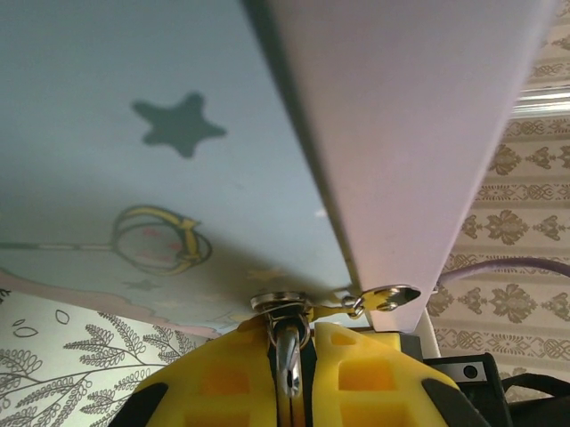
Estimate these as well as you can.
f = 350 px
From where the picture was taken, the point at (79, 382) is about 10 cm away.
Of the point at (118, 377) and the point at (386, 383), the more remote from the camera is the point at (118, 377).
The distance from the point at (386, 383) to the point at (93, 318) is 9 cm.
